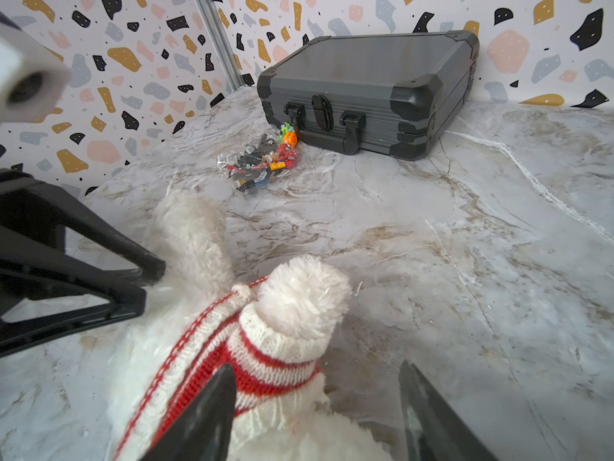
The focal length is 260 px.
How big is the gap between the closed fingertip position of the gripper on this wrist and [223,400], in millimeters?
31

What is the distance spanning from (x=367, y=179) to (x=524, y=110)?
10.70 inches

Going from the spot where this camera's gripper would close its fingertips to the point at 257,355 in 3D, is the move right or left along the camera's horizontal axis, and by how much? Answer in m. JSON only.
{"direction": "left", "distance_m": 0.027}

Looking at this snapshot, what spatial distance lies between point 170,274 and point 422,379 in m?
0.164

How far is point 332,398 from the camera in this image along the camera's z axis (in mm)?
218

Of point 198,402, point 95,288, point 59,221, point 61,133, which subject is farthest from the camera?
point 61,133

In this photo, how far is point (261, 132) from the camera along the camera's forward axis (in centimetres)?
55.8

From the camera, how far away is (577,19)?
1.113 ft

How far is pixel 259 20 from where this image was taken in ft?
2.106

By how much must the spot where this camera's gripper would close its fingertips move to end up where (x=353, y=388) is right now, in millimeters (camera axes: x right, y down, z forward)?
(37, 75, 123)

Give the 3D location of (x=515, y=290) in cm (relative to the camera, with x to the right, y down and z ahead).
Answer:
(19.3, 5.2, 23.2)

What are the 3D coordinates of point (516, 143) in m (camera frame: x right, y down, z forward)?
(0.294, -0.115, 0.349)

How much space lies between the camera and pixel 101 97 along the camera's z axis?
0.599 m

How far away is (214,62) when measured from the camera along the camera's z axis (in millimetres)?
757

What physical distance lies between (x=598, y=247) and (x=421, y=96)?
9.08 inches

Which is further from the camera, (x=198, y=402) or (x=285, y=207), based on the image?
(x=285, y=207)

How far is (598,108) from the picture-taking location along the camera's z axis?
0.371 metres

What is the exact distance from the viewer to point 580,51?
35.5cm

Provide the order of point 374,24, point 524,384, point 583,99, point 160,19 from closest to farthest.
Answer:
point 524,384
point 583,99
point 374,24
point 160,19

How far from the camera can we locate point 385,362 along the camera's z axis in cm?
22.4

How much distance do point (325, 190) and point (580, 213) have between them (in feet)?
0.951

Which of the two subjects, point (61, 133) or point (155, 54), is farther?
point (155, 54)

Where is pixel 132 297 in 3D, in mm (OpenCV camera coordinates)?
(-89, 32, 138)

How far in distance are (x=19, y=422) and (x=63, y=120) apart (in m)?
0.535

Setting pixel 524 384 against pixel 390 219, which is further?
pixel 390 219

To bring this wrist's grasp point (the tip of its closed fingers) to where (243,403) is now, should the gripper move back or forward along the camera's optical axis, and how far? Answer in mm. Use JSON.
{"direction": "forward", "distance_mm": 30}

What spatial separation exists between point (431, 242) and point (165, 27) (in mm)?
776
